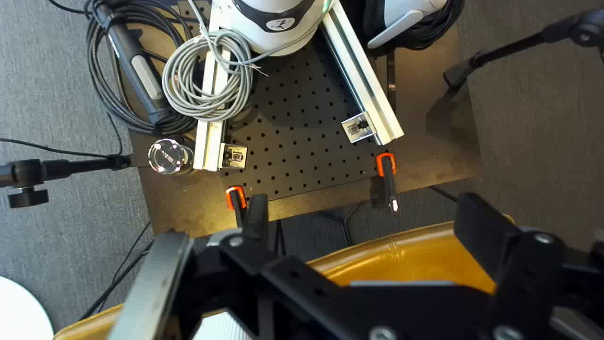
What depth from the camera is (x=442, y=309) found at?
0.279 feet

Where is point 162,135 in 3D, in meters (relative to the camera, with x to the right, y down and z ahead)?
(-0.233, -0.058, 0.580)

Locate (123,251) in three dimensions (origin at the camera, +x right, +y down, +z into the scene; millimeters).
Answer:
(-715, 328, 1392)

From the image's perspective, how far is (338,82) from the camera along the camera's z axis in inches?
23.65

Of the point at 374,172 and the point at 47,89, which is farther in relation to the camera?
the point at 47,89

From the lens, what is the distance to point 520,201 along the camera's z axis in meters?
1.415

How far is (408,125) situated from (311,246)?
918mm

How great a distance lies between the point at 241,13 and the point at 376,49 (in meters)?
0.255

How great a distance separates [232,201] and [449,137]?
1.323 ft

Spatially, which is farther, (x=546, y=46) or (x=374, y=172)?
(x=546, y=46)

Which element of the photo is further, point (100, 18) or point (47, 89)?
point (47, 89)

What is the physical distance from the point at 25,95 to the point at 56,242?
1.884 feet

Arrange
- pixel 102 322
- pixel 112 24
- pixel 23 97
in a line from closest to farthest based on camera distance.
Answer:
pixel 112 24 → pixel 102 322 → pixel 23 97

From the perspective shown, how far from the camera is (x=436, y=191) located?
4.720ft

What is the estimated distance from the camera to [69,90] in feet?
4.271

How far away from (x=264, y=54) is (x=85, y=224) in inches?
48.66

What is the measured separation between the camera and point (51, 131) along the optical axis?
1309mm

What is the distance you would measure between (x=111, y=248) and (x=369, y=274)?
115.3cm

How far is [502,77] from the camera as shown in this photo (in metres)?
1.385

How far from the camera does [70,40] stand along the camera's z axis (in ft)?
4.233

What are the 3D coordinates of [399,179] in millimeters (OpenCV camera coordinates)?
(178, 16, 626)

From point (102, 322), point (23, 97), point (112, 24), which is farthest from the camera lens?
point (23, 97)

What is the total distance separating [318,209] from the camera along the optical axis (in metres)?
0.621
